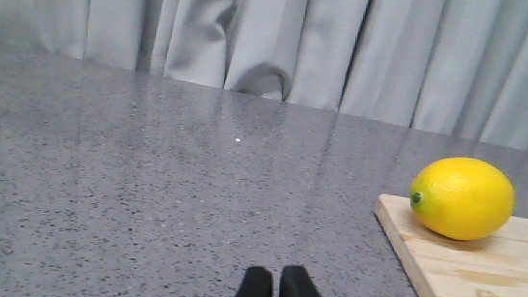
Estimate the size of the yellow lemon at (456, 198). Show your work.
Physical size ≈ 7.9 cm
Endpoints: (410, 198), (514, 198)
Size in pixels = 514 − 410 = 104 px
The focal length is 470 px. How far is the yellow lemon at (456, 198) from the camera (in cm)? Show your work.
Distance from the camera = focal length × physical size / size in pixels = 470 × 7.9 / 104 = 35.7 cm
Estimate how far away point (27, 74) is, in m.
0.574
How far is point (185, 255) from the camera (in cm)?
31.4
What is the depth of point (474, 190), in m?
0.358
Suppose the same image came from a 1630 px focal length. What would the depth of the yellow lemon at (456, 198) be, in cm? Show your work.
Distance from the camera = focal length × physical size / size in pixels = 1630 × 7.9 / 104 = 123.8 cm
